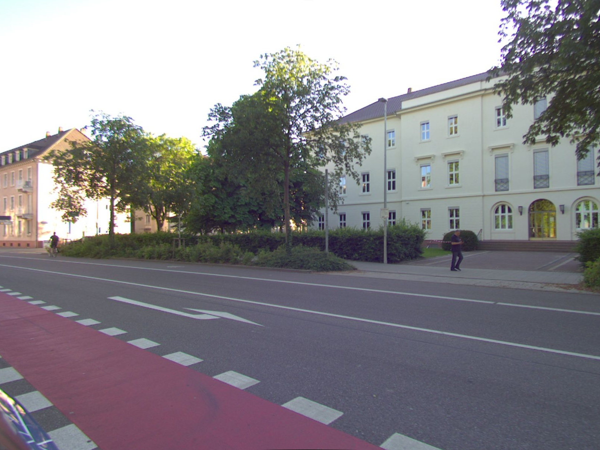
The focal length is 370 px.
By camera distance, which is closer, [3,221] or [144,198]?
[144,198]

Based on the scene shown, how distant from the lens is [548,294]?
914 cm

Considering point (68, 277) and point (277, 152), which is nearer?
point (68, 277)

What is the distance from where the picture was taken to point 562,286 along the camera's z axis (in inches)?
419

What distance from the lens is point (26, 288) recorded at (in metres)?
11.0

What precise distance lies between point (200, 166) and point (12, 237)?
40.5 m

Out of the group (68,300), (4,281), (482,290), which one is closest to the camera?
(68,300)

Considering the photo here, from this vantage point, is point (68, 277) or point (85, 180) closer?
point (68, 277)

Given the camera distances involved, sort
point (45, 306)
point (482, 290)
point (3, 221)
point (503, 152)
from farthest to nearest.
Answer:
1. point (3, 221)
2. point (503, 152)
3. point (482, 290)
4. point (45, 306)

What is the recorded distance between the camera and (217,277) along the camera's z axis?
532 inches

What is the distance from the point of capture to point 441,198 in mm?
33311

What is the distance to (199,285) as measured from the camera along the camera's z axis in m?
11.1

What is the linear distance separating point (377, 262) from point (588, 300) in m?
12.1

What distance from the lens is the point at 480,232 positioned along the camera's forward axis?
31.0 m

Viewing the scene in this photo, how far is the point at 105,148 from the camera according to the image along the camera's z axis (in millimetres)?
27030

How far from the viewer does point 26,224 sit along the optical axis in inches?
2014

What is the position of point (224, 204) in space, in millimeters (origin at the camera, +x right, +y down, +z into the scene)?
(-6033, -1599, 30365)

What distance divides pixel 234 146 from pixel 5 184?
5672 cm

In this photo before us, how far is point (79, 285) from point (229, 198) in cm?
1992

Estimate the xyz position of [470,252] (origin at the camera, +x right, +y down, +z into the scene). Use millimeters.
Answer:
(12253, 1958, 26475)

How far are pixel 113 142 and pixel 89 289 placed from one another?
1926cm

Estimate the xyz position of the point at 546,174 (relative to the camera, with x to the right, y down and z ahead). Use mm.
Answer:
(18844, -3769, 28056)

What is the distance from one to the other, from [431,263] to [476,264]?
2.24 m
